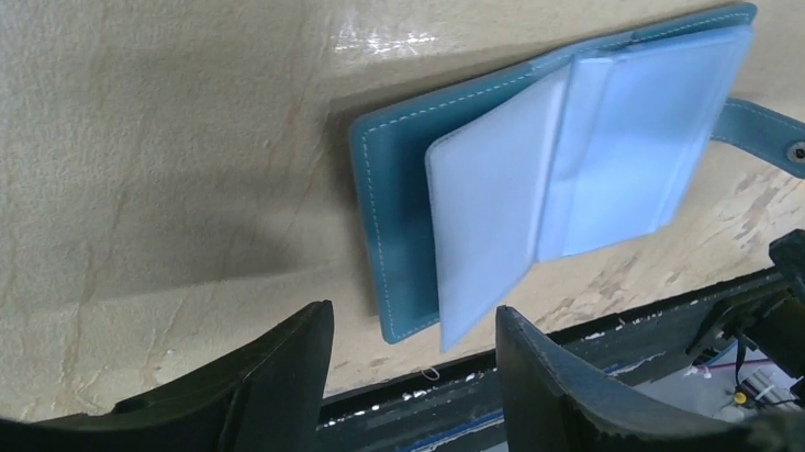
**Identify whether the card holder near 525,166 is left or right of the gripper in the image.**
Right.

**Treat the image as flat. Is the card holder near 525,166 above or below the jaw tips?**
Above.

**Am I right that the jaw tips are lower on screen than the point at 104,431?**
No.

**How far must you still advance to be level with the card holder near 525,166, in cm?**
4.2 centimeters.

